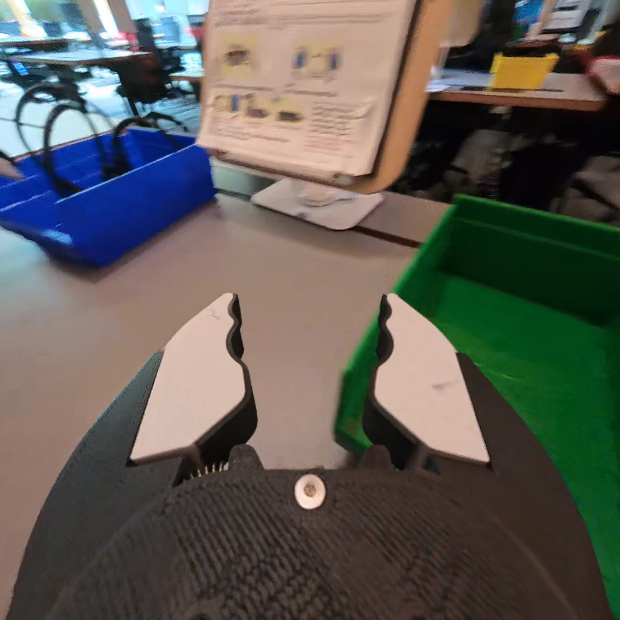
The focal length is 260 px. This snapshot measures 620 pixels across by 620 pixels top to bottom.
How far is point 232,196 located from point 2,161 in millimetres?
316

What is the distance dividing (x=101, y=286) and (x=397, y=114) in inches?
17.51

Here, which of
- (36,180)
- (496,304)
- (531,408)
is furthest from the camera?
(36,180)

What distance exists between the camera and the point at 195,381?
77mm

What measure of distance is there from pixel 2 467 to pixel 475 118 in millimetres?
1802

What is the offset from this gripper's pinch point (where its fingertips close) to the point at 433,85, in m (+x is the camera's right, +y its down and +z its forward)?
(0.607, -1.093, 1.131)

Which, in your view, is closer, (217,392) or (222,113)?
(217,392)

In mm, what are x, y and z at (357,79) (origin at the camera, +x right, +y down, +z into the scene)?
(59, -281, 318)

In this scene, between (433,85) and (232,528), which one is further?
(433,85)

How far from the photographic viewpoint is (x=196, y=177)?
461 mm

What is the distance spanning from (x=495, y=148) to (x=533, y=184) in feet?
5.29

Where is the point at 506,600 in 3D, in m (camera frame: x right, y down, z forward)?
(0.029, 0.043, 0.038)

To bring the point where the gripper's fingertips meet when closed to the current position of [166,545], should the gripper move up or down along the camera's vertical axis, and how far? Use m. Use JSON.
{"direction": "down", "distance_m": 0.047}

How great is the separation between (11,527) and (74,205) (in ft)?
1.07

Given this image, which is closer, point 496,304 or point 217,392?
point 217,392

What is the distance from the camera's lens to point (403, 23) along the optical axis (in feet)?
0.94

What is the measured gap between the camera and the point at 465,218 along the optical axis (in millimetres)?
312

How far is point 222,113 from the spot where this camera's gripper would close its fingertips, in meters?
0.42

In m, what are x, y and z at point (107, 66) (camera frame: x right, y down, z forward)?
(-1.871, -2.256, 2.405)

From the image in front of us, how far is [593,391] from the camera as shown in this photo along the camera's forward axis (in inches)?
9.63

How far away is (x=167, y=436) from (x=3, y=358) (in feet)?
1.22

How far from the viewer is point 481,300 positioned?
32.6cm

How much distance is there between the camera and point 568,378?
0.25 metres

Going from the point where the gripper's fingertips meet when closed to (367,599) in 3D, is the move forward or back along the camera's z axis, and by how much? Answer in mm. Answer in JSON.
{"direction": "back", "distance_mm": 106}

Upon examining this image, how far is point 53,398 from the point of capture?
250mm

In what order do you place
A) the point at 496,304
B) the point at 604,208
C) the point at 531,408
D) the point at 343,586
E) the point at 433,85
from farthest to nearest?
the point at 604,208 > the point at 433,85 > the point at 496,304 > the point at 531,408 > the point at 343,586

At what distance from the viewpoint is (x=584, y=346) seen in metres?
0.28
